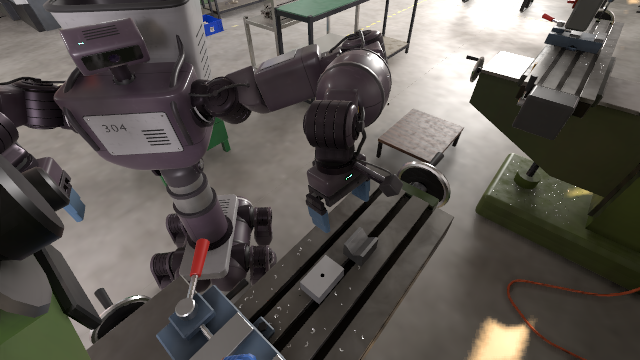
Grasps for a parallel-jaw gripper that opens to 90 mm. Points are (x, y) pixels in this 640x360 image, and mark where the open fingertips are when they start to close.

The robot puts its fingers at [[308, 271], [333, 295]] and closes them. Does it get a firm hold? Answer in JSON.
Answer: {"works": true}

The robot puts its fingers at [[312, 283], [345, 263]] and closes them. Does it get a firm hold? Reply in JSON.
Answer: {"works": false, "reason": "finger_hits_object"}

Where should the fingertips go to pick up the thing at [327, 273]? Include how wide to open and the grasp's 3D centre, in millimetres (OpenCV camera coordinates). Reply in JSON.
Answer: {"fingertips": [[312, 265], [332, 297]], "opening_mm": 82, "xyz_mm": [5, 210, 611]}

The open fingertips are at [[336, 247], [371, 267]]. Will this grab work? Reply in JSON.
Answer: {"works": true}

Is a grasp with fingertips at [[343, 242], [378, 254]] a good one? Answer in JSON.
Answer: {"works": true}

